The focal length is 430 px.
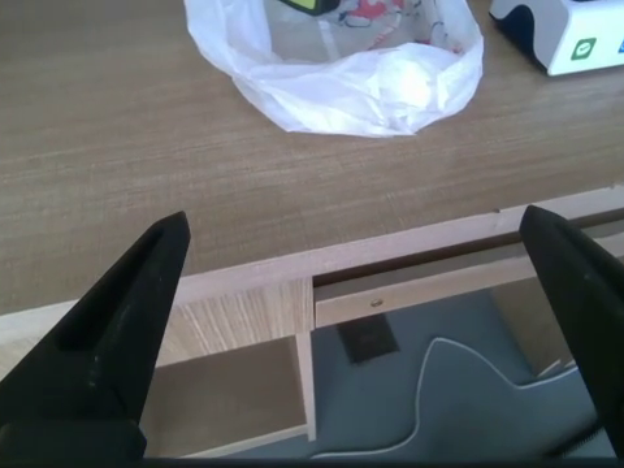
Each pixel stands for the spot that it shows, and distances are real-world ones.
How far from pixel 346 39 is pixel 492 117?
14.9 cm

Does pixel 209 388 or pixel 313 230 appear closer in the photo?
pixel 313 230

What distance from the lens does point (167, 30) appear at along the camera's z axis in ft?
1.353

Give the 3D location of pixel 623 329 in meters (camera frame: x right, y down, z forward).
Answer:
(0.061, 0.019, 0.082)

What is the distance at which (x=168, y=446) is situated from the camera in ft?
2.298

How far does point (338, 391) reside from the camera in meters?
0.901

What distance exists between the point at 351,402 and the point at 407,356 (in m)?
0.164

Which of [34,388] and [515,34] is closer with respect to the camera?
[34,388]

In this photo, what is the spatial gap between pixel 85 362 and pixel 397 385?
91.8 cm

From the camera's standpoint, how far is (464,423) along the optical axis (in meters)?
0.871

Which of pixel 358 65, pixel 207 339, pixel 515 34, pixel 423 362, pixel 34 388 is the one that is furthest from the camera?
pixel 423 362

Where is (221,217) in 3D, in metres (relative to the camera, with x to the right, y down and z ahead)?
(-0.057, -0.010, 0.271)

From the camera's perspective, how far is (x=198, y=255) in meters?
0.254

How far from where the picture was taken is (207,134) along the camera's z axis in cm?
31.8

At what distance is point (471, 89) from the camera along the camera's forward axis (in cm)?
30.0

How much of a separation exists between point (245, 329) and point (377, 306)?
12.1 centimetres

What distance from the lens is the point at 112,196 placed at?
0.923 ft
